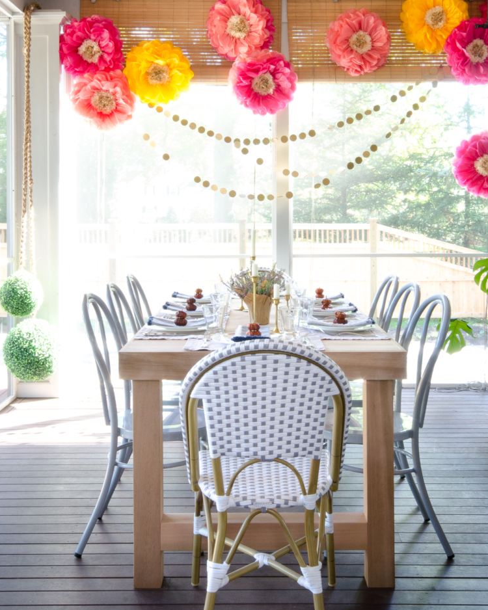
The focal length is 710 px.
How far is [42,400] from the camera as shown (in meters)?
4.63

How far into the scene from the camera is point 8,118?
4.43 meters

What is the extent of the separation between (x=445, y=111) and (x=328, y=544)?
3.51m

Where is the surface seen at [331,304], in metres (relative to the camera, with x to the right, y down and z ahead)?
(0.42, 0.00, 3.39)

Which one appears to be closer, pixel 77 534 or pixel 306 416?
pixel 306 416

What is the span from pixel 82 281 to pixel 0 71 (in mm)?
1427

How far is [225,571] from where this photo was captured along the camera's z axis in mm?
1828

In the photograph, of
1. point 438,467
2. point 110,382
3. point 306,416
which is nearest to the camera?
point 306,416

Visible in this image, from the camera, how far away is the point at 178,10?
464cm

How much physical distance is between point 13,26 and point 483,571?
405cm

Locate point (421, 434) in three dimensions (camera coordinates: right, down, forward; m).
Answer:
(0.97, 0.71, 3.85)

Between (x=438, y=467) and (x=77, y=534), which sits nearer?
(x=77, y=534)

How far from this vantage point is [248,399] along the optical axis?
5.60ft

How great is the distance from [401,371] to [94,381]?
3.26m

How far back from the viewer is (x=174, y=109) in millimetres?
4789

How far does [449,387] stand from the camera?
16.2ft

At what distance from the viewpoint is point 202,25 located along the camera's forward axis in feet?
15.2

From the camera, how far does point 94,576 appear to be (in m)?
2.28

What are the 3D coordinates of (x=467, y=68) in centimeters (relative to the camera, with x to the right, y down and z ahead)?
(140, -148, 446)

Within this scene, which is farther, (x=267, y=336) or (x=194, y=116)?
(x=194, y=116)

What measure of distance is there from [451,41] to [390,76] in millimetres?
426

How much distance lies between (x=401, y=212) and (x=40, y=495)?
3122 millimetres

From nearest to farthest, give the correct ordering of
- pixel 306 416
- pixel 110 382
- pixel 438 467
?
pixel 306 416
pixel 110 382
pixel 438 467
